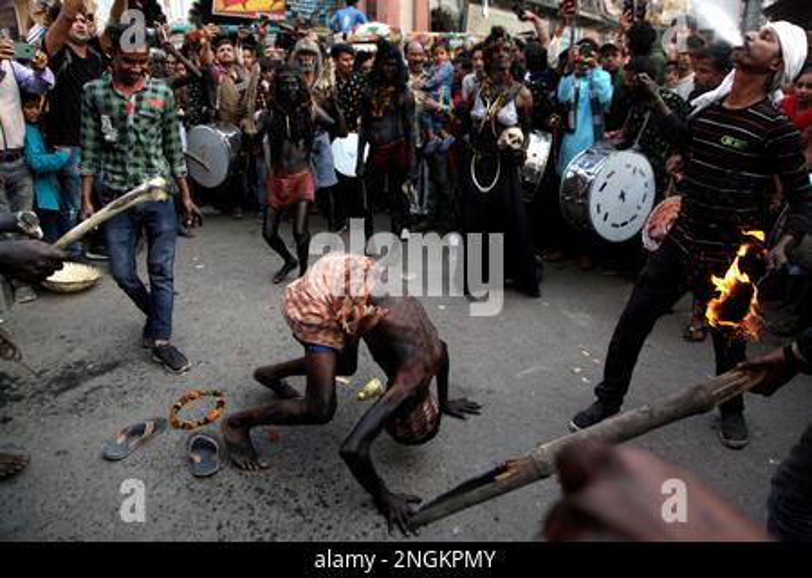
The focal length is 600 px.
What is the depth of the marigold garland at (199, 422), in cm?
345.7
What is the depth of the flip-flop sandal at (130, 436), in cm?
323.0
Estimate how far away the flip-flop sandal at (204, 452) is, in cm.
309.2
